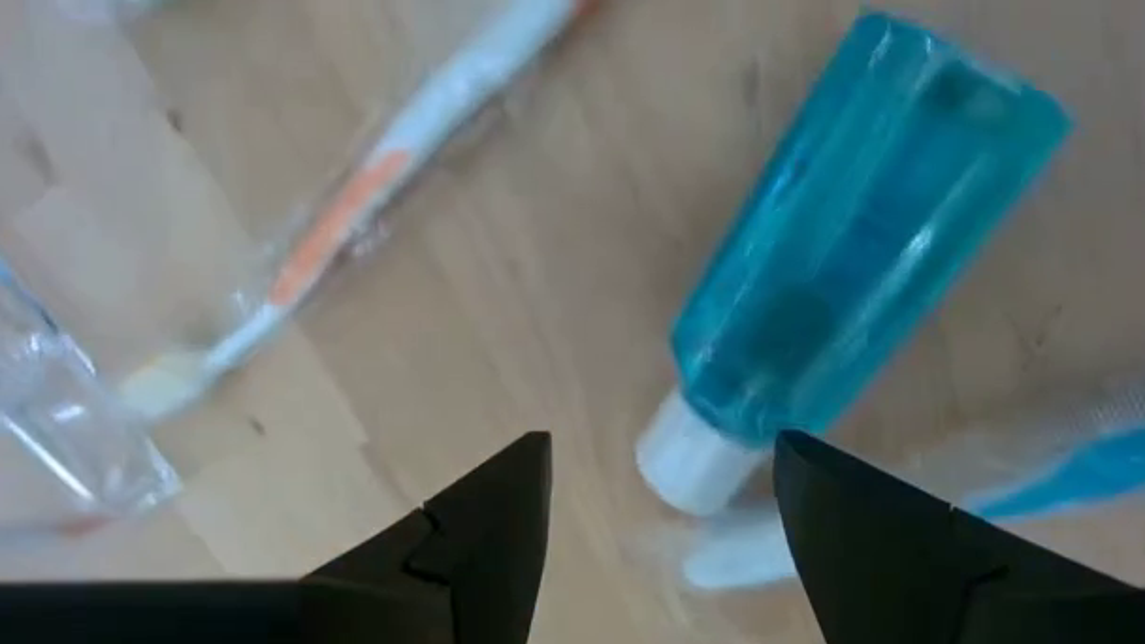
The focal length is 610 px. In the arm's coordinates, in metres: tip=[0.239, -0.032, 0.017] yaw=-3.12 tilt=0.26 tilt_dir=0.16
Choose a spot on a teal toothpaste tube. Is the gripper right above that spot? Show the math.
Teal toothpaste tube: pixel (854, 264)
Going straight down, the gripper lands at: (677, 398)
Offset right in the image ≈ 0.030 m
Offset up in the image ≈ 0.032 m
Image right, in the arm's axes = (cos(yaw), sin(yaw)) = (cos(-3.12), sin(-3.12)) = (-1.000, -0.022)
Image up, in the arm's axes = (-sin(yaw), cos(yaw)) = (0.022, -1.000)
Move = offset right · image right + offset up · image up = 0.030 · (-1.000, -0.022) + 0.032 · (0.022, -1.000) = (-0.029, -0.033) m
Goal = tip + move = (0.239, -0.032) + (-0.029, -0.033) = (0.210, -0.065) m
Length of the move = √((-0.029)² + (-0.033)²) = 0.044 m
Lined up (within 0.02 m)? 0.044 ≥ 0.02, so no
